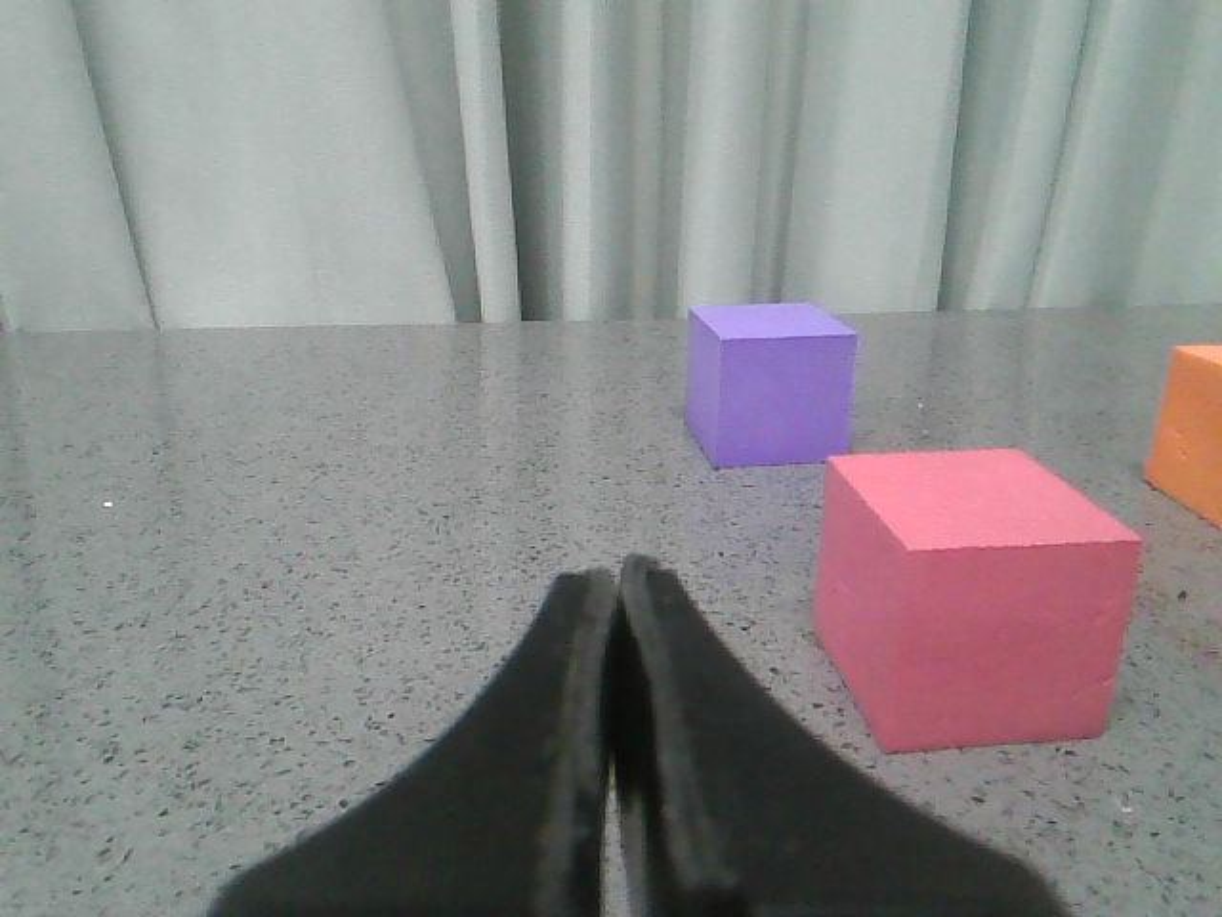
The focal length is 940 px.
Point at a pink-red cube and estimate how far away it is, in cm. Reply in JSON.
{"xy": [974, 587], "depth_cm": 23.3}
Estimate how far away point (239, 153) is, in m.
0.590
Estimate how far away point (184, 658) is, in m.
0.283
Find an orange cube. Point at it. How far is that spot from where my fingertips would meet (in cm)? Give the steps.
Where the fingertips would meet: pixel (608, 687), depth ≈ 11.6 cm
Orange cube: pixel (1186, 453), depth ≈ 38.3 cm
Ahead = object depth - fingertip depth = 38.3 - 11.6 = 26.7 cm
Right of the fingertips ≈ 23.2 cm
Down from the fingertips ≈ -1.9 cm
Straight-line distance = √(ahead² + right² + down²) = √(26.7² + 23.2² + (-1.9)²) = 35.4 cm
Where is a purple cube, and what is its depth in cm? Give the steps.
Position in the image: (770, 363)
Edges: (688, 384), (852, 384)
Size in pixels = 852 - 688 = 164 px
True size ≈ 7.7 cm
Depth = focal length × true size / size in pixels = 940 × 7.7 / 164 = 44.1 cm
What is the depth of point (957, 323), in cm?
66.4
